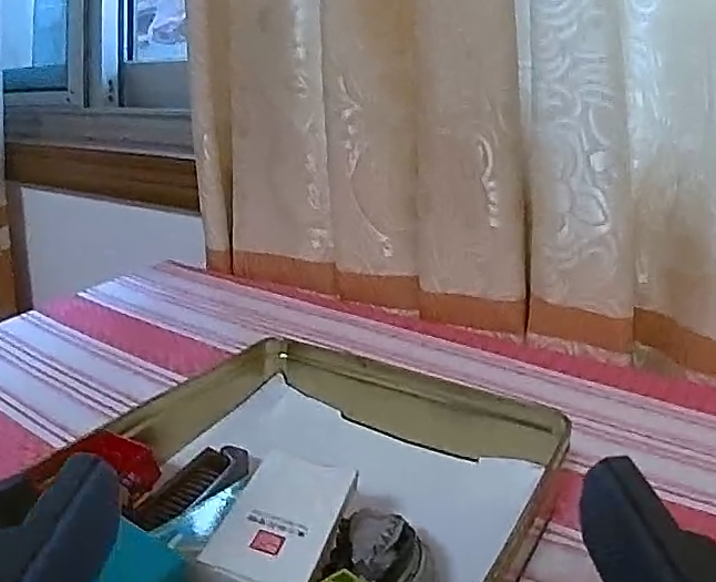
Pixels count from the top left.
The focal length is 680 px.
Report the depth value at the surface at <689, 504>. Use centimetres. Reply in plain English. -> The estimated depth of the surface at <689, 504> from the camera is 34.0 centimetres.
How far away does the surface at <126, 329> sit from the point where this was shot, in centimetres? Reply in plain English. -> The surface at <126, 329> sits 54.9 centimetres from the camera.
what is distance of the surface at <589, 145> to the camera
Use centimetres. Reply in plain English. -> Measured from the camera, the surface at <589, 145> is 45.5 centimetres away.
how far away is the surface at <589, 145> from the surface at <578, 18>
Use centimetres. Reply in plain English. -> The surface at <578, 18> and the surface at <589, 145> sit about 9.1 centimetres from each other.
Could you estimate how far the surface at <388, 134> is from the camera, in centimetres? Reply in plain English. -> The surface at <388, 134> appears at a camera distance of 55.3 centimetres.
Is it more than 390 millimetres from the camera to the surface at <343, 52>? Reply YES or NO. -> YES
